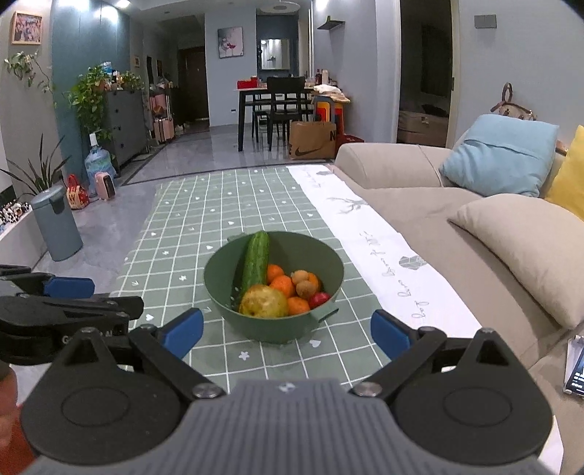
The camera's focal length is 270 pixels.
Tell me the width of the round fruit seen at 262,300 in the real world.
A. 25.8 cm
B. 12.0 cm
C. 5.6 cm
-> C. 5.6 cm
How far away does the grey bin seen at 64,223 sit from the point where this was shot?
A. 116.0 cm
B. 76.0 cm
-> A. 116.0 cm
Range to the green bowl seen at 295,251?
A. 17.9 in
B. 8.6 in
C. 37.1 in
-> A. 17.9 in
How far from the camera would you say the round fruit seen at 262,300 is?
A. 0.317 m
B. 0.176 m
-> A. 0.317 m
